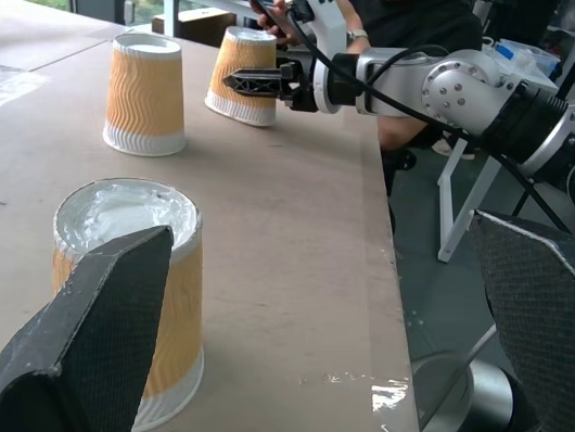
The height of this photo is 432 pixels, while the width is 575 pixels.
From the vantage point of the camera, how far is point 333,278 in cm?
28.9

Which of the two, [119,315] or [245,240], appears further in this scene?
[245,240]

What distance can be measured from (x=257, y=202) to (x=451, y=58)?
0.197m

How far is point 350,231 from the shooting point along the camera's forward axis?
337 mm

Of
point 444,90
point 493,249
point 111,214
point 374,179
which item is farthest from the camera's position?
point 374,179

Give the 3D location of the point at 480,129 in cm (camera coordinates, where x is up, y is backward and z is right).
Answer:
(7.1, -35.1, 15.9)

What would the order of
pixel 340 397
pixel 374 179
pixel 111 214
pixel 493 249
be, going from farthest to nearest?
pixel 374 179, pixel 340 397, pixel 111 214, pixel 493 249

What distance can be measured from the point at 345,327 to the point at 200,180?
0.175 m

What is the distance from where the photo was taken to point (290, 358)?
0.749 feet

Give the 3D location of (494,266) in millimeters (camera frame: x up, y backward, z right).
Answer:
(-11, -91, 44)

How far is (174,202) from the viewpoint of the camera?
0.177m

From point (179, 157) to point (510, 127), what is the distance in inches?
10.89

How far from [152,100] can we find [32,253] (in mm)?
159

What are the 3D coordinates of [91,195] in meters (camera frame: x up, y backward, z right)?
(0.008, -0.170, -0.079)

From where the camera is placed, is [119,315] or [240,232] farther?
[240,232]

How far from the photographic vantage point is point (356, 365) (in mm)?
234

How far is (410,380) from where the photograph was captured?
232 millimetres

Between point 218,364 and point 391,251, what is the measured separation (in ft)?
0.538

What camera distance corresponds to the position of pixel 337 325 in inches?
10.03

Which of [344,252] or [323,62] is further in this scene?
[323,62]

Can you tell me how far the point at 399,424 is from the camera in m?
0.210

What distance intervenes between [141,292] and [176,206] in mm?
97

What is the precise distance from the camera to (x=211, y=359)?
0.217m
